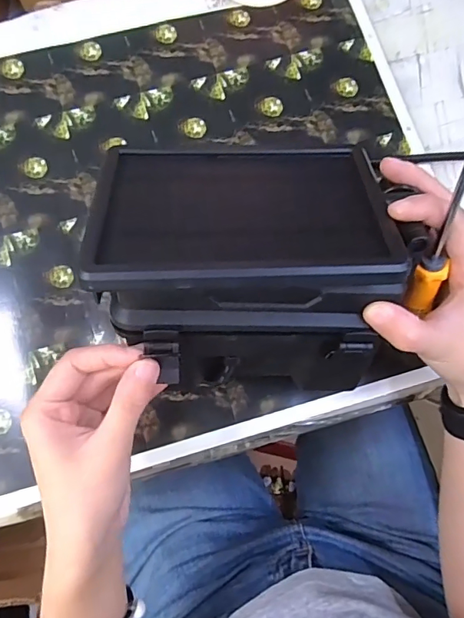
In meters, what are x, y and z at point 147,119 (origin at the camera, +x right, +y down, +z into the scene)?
(-0.077, -0.173, 0.429)

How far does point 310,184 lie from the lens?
0.28 metres

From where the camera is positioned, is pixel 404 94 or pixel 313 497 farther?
pixel 313 497

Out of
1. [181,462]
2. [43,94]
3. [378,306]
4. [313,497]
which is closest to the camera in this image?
[378,306]

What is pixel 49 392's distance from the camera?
26.8 centimetres

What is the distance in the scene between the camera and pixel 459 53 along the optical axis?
1.464 ft

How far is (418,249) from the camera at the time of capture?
0.839 ft

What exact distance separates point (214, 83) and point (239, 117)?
0.137 ft

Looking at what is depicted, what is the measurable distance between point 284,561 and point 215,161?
0.37 meters

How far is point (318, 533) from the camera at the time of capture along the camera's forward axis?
1.579 ft

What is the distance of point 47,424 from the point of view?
10.39 inches

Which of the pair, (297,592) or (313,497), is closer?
(297,592)

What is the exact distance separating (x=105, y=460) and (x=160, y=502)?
0.936 feet

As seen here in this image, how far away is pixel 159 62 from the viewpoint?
440 millimetres

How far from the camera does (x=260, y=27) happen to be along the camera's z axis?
0.45 meters

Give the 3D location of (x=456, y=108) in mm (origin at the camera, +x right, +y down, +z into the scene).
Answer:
(206, -185, 433)

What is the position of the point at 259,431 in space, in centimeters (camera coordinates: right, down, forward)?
(2.3, 9.9, 38.1)

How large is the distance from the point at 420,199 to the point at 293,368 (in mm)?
139

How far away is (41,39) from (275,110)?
22.9 centimetres

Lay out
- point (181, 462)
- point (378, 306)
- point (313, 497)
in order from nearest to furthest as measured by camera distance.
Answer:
point (378, 306) < point (181, 462) < point (313, 497)

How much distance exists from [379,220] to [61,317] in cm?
26.6

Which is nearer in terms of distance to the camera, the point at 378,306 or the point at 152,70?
the point at 378,306

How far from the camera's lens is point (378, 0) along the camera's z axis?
18.01 inches
